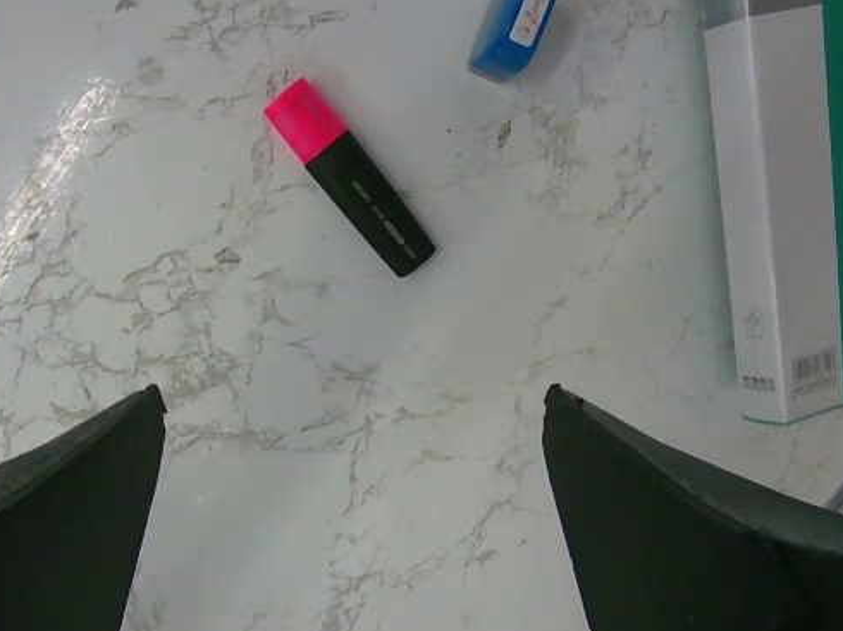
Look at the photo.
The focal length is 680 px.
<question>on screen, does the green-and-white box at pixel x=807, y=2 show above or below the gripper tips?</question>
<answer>Above</answer>
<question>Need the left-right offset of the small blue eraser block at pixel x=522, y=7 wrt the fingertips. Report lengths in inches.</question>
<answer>right: 2.8</answer>
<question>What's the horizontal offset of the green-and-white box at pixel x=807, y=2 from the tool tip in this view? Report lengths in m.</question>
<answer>right: 0.199</answer>
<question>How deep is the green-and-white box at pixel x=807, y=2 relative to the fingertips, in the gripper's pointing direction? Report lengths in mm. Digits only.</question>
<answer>209</answer>
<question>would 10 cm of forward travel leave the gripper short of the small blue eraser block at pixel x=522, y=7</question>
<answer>Yes</answer>
